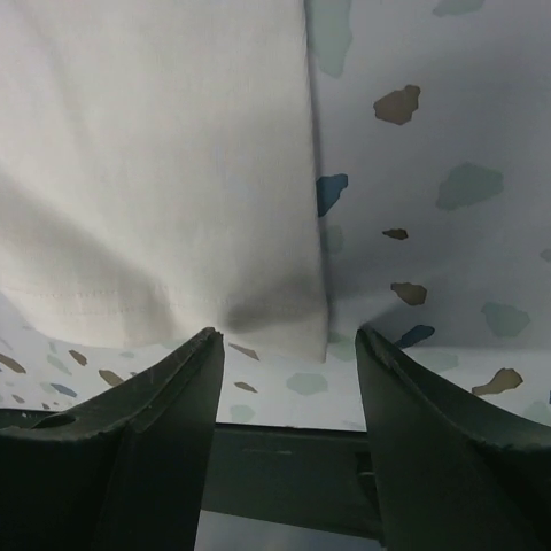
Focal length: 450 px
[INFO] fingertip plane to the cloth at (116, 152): 2 centimeters.
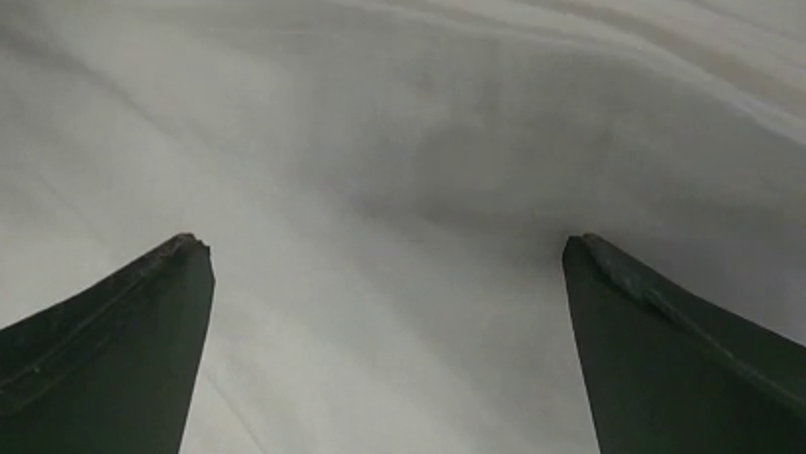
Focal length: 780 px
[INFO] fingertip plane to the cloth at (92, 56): 7 centimeters.
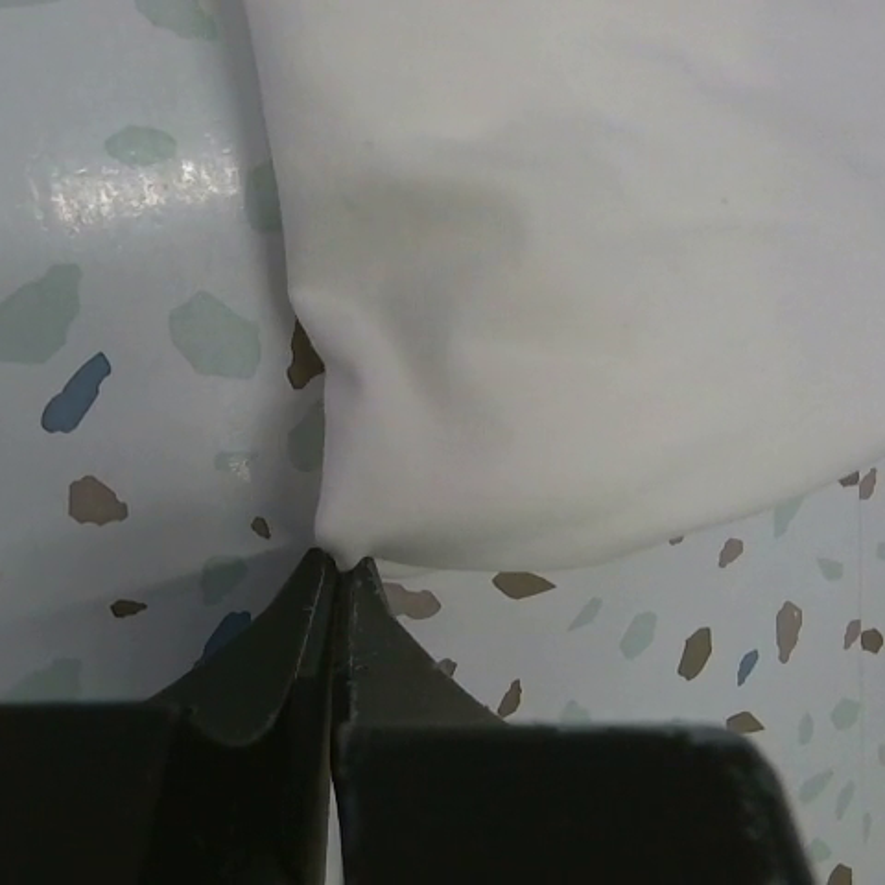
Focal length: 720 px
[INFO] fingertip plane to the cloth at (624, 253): 5 centimeters.
